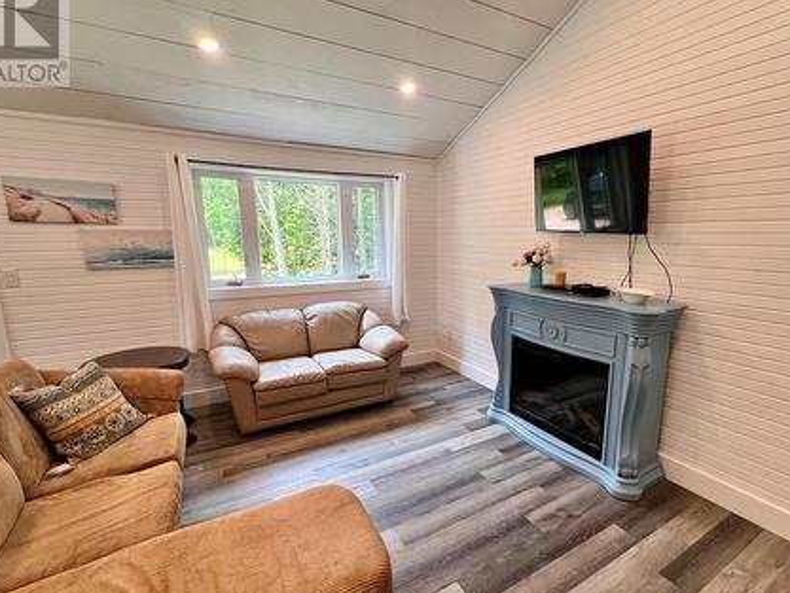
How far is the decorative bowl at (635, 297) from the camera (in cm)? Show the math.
Edges: (616, 292), (653, 295)
Real span ≈ 20.8 cm
Span in pixels = sqrt((653 - 616)^2 + (295 - 292)^2) = 37 px
Focal length ≈ 390 px
Distance = focal length * real span / span in pixels = 390 * 20.8 / 37 = 219.2 cm
